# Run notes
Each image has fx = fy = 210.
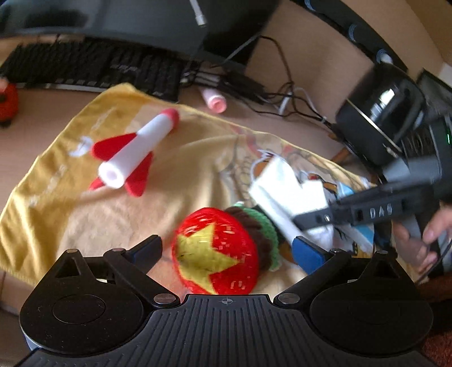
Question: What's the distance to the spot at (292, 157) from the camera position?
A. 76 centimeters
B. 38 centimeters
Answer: B. 38 centimeters

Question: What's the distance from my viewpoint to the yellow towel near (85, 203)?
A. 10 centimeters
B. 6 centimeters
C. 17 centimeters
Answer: C. 17 centimeters

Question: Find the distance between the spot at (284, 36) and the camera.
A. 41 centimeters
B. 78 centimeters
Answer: A. 41 centimeters

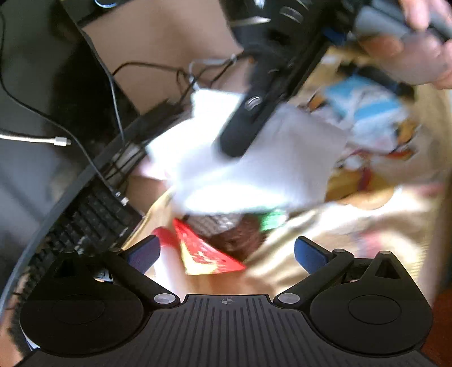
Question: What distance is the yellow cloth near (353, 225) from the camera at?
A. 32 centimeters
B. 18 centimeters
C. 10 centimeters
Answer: B. 18 centimeters

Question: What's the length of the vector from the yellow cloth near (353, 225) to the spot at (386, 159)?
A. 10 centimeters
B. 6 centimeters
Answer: A. 10 centimeters

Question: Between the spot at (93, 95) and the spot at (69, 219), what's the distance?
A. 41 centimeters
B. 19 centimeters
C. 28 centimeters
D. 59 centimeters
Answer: B. 19 centimeters

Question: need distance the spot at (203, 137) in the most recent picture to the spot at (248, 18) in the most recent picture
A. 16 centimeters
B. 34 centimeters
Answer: B. 34 centimeters

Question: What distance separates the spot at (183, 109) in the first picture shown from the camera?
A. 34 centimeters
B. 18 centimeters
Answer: A. 34 centimeters

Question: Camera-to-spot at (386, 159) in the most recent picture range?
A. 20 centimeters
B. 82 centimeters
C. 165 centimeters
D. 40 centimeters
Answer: A. 20 centimeters

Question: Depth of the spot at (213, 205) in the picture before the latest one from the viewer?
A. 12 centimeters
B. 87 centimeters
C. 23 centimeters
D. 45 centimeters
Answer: C. 23 centimeters

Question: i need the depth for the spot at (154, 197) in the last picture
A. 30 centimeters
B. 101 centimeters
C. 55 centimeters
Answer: A. 30 centimeters

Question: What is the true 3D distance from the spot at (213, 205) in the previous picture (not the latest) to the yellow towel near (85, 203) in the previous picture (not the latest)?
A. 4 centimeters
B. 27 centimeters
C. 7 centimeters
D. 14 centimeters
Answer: D. 14 centimeters

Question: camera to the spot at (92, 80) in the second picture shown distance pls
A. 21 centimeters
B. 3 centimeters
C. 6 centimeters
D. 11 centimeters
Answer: A. 21 centimeters

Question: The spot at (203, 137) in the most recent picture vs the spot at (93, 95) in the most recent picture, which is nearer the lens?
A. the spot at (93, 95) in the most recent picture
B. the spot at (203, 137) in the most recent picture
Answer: B. the spot at (203, 137) in the most recent picture

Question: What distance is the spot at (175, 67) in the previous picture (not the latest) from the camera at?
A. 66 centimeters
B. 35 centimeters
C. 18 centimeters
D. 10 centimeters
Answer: B. 35 centimeters

